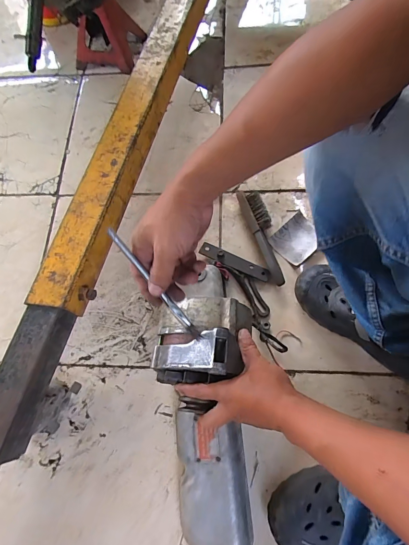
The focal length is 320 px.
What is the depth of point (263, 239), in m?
0.679
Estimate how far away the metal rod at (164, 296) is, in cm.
36.2
